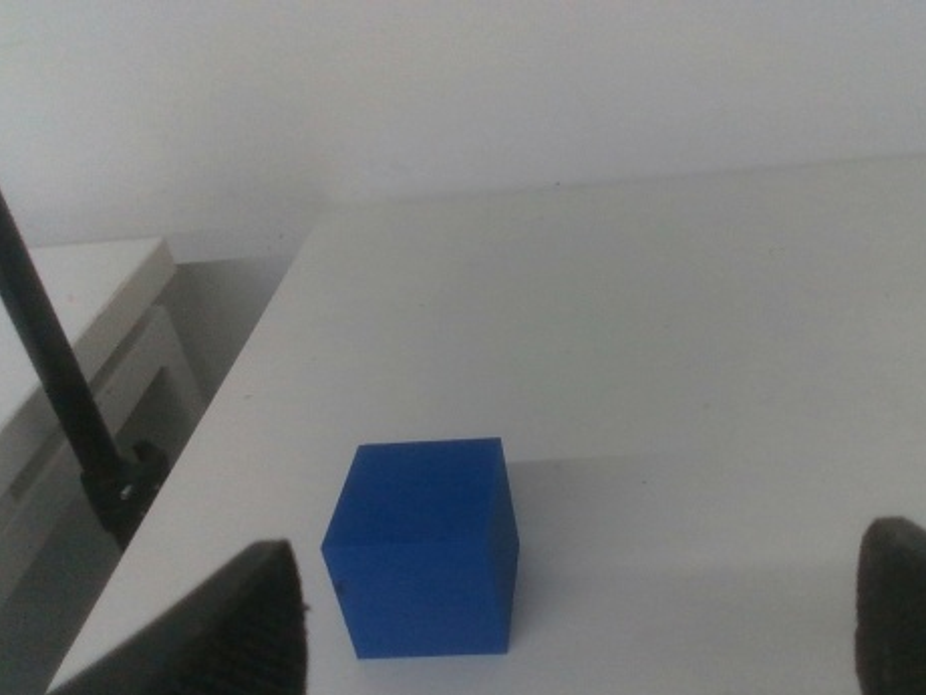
Input: What advance is still needed to bring the fingertips level with the black rod? Measure in inches.
Output: 11.0 inches
Input: how far forward must the claw go to be level with the blue cube
Measure in inches.
Output: 4.6 inches
Input: Relative to the gripper, how far over to the left or right is the blue cube? Measure in inches.
Output: 1.6 inches to the left
Input: how far left-right is the black rod relative to the hand
Measure in inches.
Output: 9.4 inches to the left
